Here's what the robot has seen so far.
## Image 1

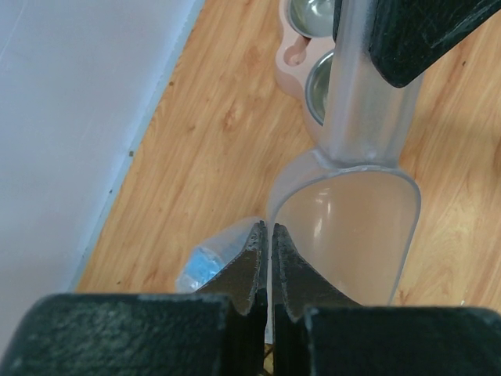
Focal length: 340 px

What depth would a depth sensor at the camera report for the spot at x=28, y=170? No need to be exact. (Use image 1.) ~0.51 m
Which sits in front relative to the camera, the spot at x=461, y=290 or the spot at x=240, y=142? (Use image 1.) the spot at x=461, y=290
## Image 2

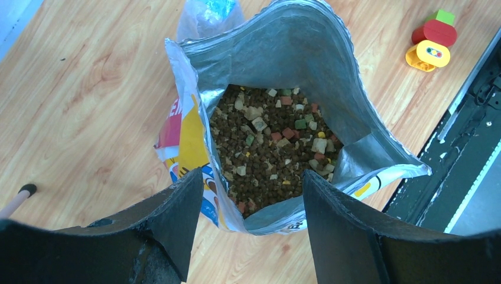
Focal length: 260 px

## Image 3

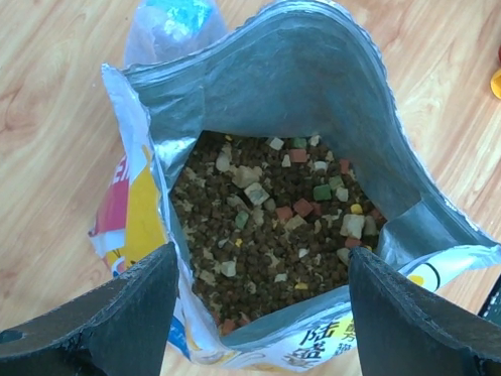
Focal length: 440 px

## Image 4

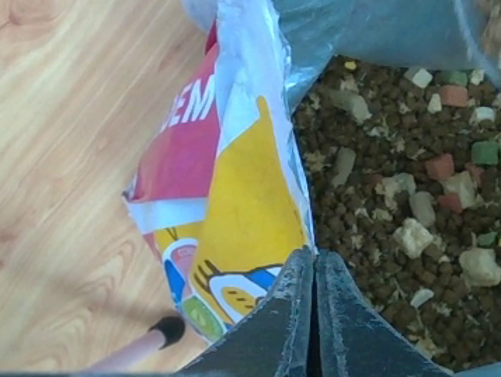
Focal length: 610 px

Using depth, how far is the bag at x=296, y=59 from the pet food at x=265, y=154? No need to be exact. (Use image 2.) ~0.13 m
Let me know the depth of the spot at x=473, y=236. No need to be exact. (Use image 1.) ~0.41 m
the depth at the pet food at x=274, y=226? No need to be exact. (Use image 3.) ~0.37 m
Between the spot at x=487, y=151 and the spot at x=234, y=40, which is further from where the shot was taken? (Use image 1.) the spot at x=234, y=40
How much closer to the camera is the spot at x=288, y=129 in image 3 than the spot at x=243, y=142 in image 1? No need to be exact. 0.20 m
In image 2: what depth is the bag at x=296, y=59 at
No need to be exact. ~0.28 m
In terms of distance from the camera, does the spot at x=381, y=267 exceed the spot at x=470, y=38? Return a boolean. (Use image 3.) false
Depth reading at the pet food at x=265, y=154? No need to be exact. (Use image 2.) ~0.35 m
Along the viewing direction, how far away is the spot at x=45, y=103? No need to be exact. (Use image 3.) ~0.48 m
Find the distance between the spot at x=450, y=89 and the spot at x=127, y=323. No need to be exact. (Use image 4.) ~0.28 m
